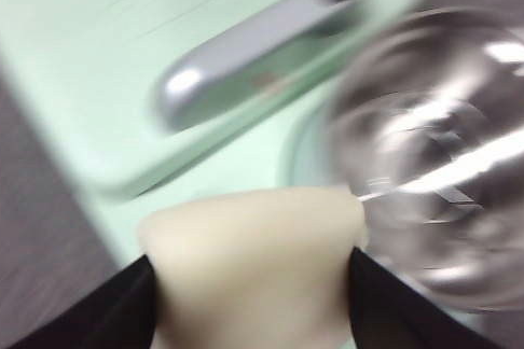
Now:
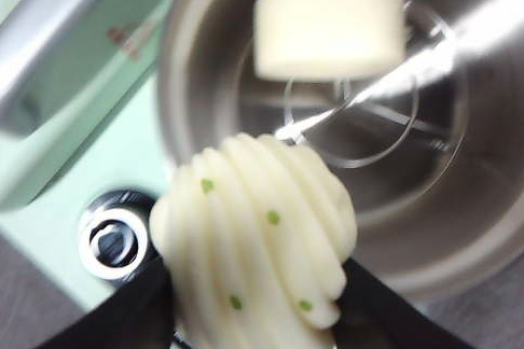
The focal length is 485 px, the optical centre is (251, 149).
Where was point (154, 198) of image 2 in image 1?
hidden
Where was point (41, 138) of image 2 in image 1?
[177, 142]
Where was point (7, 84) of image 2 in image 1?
[195, 86]
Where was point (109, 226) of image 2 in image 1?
hidden
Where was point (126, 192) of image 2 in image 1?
hidden
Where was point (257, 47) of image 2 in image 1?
[370, 116]
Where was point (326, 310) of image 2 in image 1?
moved
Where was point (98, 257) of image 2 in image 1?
hidden
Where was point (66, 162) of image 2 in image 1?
[170, 174]
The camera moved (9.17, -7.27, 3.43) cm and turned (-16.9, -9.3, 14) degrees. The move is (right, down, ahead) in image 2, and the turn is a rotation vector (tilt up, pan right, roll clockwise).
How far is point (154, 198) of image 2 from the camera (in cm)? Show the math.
Same point in image 1: hidden, so can't triangulate
Depth ≈ 25.9 cm
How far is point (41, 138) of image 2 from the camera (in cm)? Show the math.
Same point in image 1: (177, 142)
Lens distortion: small
Without the rotation = (177, 142) rotated by (16.9, 9.3, -14) degrees = (237, 6)
Shift in x = 237 − 41 = 196 px
Pixels from centre = 237 − 251 = -14 px
Depth = (focal length × move right − pixels from centre × move ahead) ÷ shift = (485 × 9.17 − (-14) × 3.43) ÷ 196 = (4447.45 − (-48.02)) ÷ 196 = 4495.47 ÷ 196 = 22.9 cm
